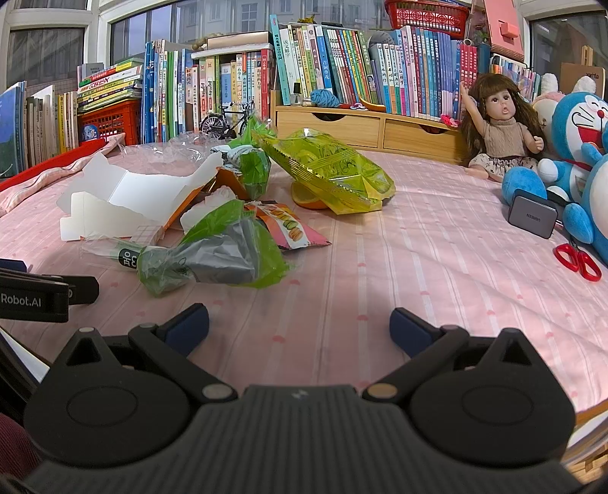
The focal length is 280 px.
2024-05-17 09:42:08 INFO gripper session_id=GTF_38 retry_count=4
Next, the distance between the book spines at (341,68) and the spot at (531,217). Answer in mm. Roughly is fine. 538 mm
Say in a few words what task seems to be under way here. Clearing up discarded wrappers and packaging
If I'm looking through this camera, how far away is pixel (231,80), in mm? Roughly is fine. 606 mm
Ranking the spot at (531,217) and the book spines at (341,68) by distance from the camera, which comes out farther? the book spines
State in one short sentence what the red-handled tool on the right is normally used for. Scissors are normally used for cutting things such as paper or thread.
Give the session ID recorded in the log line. GTF_38
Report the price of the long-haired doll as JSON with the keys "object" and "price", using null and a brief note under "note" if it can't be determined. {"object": "long-haired doll", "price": null, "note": "The price can't be told from the photo."}
